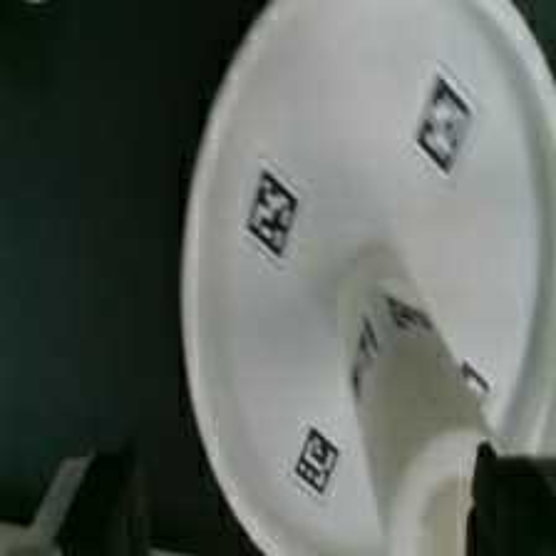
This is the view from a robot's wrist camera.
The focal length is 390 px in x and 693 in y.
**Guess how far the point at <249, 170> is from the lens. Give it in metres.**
The depth is 0.200 metres.

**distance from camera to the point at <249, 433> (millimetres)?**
The point at <249, 433> sits about 227 millimetres away.

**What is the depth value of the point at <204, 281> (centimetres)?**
Maybe 20.9 centimetres.

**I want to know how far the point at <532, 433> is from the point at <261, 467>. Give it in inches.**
approx 6.3 inches

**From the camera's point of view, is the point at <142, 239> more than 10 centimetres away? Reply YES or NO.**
YES

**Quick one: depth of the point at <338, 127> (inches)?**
It's roughly 7.8 inches from the lens.

